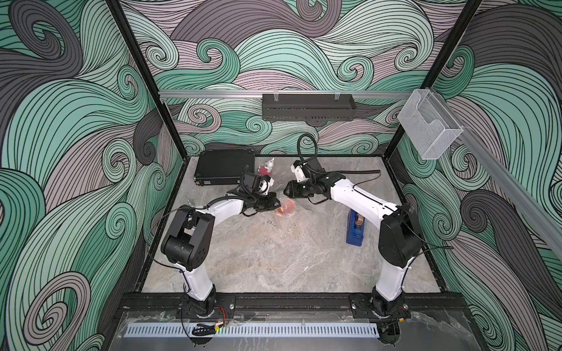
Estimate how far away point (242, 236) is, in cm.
92.2
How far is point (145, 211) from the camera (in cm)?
91.4
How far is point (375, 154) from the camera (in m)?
1.272
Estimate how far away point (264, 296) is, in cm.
78.1
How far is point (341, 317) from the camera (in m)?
0.727
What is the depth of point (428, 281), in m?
0.807
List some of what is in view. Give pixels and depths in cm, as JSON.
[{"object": "black hard case", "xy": [216, 163], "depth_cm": 113.4}, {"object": "black base rail", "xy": [133, 306], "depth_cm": 76.1}, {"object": "white slotted cable duct", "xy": [132, 329], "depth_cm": 70.9}]
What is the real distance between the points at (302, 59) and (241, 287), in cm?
92.5
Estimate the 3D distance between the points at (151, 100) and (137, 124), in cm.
15.8
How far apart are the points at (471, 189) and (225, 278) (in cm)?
94.8
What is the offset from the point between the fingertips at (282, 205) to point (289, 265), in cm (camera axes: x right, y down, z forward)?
2.5, 22.7, -6.8
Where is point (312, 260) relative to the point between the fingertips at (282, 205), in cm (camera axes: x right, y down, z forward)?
11.7, 21.3, -5.7
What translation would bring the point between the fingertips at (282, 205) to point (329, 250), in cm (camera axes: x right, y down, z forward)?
19.3, 18.2, -3.1
